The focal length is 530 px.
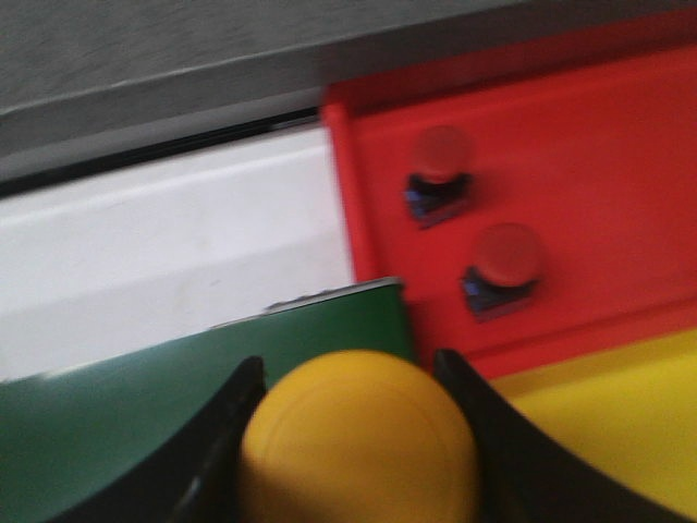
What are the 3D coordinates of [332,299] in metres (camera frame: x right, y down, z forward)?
(-0.007, 0.028, 0.302)

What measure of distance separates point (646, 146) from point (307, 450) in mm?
410

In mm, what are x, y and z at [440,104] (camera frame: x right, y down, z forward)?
(77, -117, 435)

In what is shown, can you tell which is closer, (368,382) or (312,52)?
(368,382)

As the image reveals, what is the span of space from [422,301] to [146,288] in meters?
0.20

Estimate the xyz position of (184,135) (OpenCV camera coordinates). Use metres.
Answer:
(-0.130, -0.092, 0.438)

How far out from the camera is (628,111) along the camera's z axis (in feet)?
1.37

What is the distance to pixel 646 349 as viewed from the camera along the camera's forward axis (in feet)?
1.08

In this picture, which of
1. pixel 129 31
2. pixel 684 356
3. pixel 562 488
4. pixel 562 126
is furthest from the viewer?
pixel 562 126

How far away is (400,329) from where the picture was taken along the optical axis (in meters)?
0.29

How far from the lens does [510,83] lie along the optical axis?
0.43 metres

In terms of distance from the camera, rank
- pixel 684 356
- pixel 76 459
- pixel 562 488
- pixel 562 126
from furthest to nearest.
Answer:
pixel 562 126 → pixel 684 356 → pixel 76 459 → pixel 562 488

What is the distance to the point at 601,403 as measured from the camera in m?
0.33

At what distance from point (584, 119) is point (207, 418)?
413 mm

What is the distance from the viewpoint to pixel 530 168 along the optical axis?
407 millimetres

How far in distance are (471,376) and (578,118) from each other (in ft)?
1.25

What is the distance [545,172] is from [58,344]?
0.38 metres

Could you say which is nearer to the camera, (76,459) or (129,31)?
(76,459)

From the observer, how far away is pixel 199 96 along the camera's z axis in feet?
1.21

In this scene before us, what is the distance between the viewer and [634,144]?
405 mm

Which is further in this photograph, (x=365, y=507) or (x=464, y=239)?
(x=464, y=239)

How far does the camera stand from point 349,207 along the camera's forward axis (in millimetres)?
371

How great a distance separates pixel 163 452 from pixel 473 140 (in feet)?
1.26
